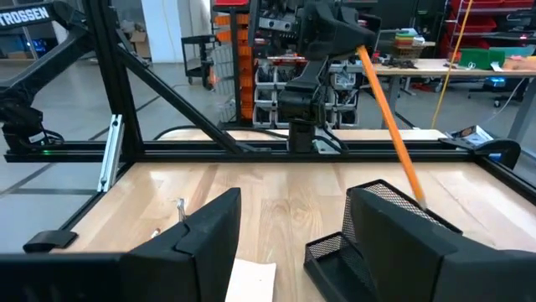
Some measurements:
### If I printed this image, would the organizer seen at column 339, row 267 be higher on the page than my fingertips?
no

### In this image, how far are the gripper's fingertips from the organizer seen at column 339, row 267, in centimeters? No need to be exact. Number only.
26

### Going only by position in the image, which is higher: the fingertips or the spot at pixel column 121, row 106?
the spot at pixel column 121, row 106

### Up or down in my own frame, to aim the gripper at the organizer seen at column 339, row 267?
down

